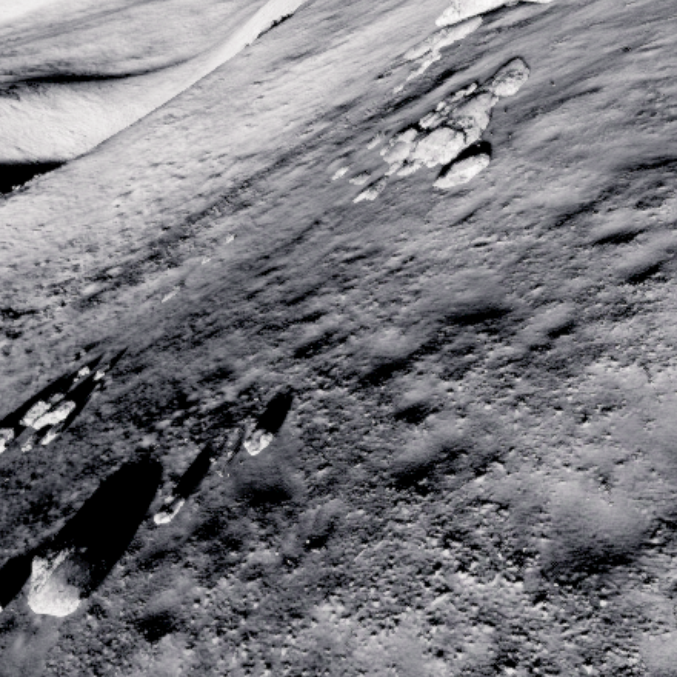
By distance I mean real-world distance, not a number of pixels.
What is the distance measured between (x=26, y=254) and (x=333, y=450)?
34492mm

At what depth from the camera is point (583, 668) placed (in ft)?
12.8

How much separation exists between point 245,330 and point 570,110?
9.13 meters

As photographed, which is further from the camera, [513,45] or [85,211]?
[85,211]

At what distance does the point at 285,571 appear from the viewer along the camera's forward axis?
20.1 ft

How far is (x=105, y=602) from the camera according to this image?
7.54 m

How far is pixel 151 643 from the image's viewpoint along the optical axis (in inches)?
255

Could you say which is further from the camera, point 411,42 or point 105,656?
point 411,42

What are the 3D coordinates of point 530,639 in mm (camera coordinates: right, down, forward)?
(1674, 2591, 4236)

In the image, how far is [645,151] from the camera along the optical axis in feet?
26.7

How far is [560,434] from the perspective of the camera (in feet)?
17.7

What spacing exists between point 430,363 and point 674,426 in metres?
3.40

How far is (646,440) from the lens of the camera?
483 centimetres

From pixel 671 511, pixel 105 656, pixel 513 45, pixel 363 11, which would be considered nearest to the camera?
pixel 671 511

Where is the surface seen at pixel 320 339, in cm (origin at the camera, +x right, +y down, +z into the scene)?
(-29, -1, 965)

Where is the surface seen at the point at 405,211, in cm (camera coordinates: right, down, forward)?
(164, -306, 1153)

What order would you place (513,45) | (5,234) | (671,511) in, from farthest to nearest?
1. (5,234)
2. (513,45)
3. (671,511)

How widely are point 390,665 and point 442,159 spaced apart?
10.7m

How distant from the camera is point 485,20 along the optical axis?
19963 mm

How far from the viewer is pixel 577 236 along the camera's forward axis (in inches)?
300

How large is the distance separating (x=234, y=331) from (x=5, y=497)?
621cm

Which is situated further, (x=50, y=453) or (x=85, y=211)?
(x=85, y=211)

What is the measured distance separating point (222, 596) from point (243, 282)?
31.1 feet
